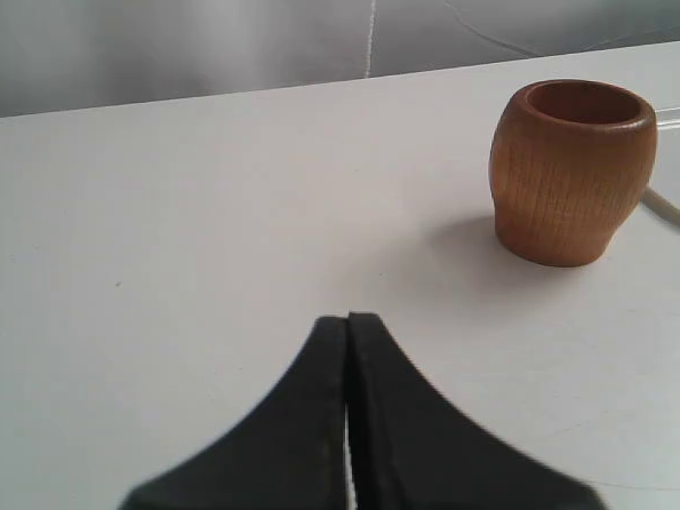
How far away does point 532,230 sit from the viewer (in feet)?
1.179

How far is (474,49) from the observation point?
710mm

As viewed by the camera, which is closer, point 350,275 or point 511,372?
point 511,372

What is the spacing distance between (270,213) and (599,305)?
248 millimetres

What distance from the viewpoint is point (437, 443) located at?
2.74 inches

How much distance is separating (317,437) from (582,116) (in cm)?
34.9

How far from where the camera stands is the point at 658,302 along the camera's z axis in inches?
13.51

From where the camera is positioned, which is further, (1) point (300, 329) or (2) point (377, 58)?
(2) point (377, 58)

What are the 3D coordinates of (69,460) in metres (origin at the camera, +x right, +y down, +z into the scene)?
(-0.155, 0.117, 0.331)

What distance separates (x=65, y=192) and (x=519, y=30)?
561 millimetres

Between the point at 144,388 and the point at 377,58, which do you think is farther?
the point at 377,58

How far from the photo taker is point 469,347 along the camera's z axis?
1.093 ft

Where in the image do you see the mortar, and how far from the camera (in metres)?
(572, 169), 0.314 metres

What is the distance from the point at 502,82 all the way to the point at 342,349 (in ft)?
1.856

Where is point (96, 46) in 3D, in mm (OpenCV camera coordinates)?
(-268, -230, 615)

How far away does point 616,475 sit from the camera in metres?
0.271

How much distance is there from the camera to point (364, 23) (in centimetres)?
64.3

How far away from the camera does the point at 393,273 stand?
38.6cm
